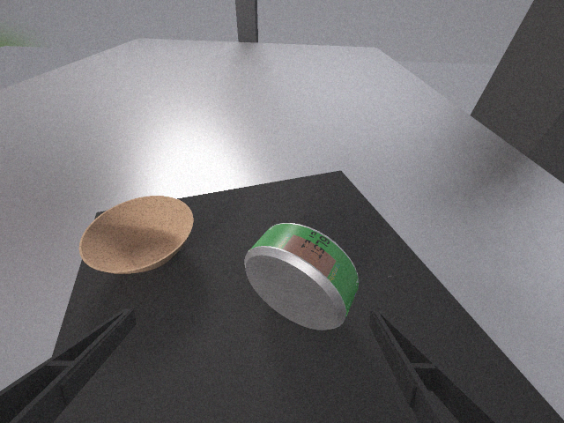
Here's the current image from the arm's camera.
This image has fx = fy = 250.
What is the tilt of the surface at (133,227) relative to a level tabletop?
52°
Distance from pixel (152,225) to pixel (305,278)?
18.9 centimetres
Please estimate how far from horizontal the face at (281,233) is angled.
25°
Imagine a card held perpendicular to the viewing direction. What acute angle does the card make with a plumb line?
43°
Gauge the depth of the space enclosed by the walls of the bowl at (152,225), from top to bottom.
3.6 centimetres
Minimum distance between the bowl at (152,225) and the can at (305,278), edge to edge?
6.0 centimetres
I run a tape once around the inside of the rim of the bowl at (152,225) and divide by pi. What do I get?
9.1 centimetres
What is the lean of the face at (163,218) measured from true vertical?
38°
